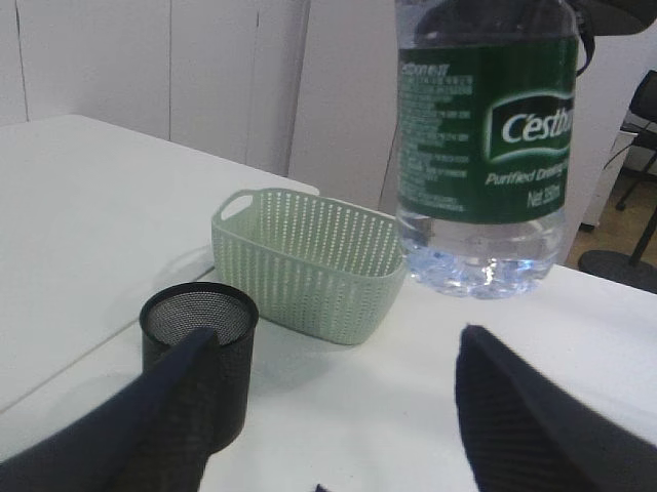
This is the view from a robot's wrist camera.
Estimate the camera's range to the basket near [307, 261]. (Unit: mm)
The basket near [307, 261] sits about 473 mm away.
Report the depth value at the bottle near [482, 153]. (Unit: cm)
Around 15.5 cm.
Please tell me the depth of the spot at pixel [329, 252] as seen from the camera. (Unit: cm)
62.8 cm from the camera.
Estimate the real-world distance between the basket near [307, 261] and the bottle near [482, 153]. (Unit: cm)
approx 33.0 cm
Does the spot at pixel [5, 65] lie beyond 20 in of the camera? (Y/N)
Y
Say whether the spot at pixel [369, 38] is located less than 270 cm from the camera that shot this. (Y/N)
Y
